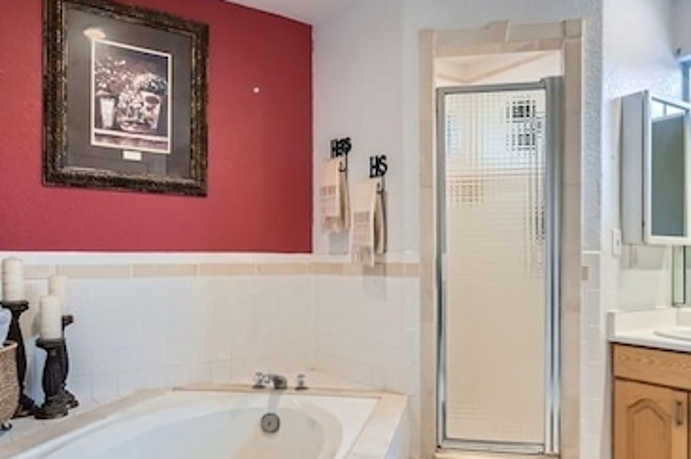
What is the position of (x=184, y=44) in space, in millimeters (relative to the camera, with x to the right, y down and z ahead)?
(-754, -863, 2652)

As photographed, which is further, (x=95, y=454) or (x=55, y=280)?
(x=55, y=280)

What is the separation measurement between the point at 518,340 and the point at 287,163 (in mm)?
1486

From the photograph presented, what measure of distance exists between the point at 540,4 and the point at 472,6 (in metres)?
0.29

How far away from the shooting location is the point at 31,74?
2.32 m

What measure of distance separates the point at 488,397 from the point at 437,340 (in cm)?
40

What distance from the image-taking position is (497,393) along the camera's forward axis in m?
2.51

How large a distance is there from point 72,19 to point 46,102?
1.25 ft

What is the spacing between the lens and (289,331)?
9.35 ft

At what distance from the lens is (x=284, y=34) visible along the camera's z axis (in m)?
2.96

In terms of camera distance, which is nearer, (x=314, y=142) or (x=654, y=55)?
(x=654, y=55)

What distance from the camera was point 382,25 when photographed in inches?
102

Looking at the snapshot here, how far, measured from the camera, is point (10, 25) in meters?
2.28

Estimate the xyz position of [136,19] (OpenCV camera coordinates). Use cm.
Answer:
(-93, -93, 254)

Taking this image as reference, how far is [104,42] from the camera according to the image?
8.10 feet

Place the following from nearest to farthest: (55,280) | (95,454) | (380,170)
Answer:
(95,454) → (55,280) → (380,170)

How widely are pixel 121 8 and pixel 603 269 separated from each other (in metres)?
2.38

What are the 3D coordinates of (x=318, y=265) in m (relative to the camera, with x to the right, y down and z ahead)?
(-0.14, 0.20, 2.90)

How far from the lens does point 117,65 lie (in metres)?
2.50

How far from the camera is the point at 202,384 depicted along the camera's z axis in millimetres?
2528

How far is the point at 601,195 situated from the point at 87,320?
7.41 feet

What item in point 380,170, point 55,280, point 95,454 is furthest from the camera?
point 380,170
